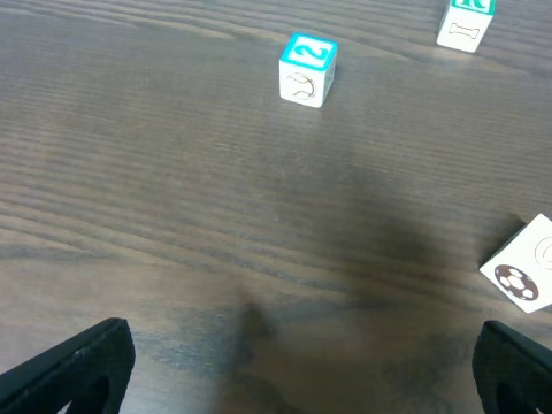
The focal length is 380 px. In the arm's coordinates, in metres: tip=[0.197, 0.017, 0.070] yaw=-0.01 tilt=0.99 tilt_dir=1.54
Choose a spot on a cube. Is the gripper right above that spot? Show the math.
Cube: pixel (309, 55)
Where the gripper would land: (292, 376)
Offset right in the image ≈ 0.006 m
Offset up in the image ≈ 0.174 m
Image right, in the arm's axes = (cos(yaw), sin(yaw)) = (cos(-0.01), sin(-0.01)) = (1.000, -0.010)
Image up, in the arm's axes = (-sin(yaw), cos(yaw)) = (0.010, 1.000)
Move = offset right × image right + offset up × image up = 0.006 × (1.000, -0.010) + 0.174 × (0.010, 1.000) = (0.008, 0.174) m
Target = tip + move = (0.197, 0.017) + (0.008, 0.174) = (0.205, 0.191) m
Distance to move = √(0.008² + 0.174²) = 0.174 m
Lined up (within 0.02 m)? 0.174 ≥ 0.02, so no
